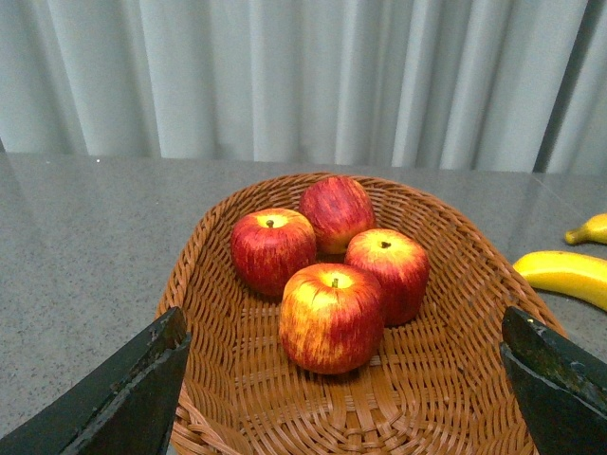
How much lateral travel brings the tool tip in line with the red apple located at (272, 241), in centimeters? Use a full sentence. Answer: For the fingers to line up with the red apple located at (272, 241), the hand should shift 3.2 centimeters to the left.
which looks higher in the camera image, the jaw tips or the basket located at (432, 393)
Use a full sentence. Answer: The jaw tips are higher in the camera image.
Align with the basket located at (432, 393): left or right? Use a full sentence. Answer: The basket located at (432, 393) lies to the gripper's right.
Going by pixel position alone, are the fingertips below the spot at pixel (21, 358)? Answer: No.
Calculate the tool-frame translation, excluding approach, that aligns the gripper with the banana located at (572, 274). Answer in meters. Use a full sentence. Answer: In the gripper's frame, pointing the fingers straight at the banana located at (572, 274) calls for a shift of 0.235 meters to the right and 0.133 meters down.
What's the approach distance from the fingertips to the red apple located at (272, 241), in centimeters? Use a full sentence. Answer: Looking down the gripper's axis, the fingertips are behind the red apple located at (272, 241) by 17.2 centimeters.
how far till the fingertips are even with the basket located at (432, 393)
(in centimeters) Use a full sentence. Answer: Ignoring sideways offset, the basket located at (432, 393) is ahead of the fingertips along the gripper's axis by 8.1 centimeters.
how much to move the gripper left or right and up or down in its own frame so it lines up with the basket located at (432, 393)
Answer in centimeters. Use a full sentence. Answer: The in-plane displacement from the gripper axis to the basket located at (432, 393) amounts to 7.5 centimeters to the right and 14.3 centimeters down.
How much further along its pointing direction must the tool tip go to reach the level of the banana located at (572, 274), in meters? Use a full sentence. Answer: In the gripper's forward direction, the gap from the tips to the banana located at (572, 274) measures 0.197 meters.
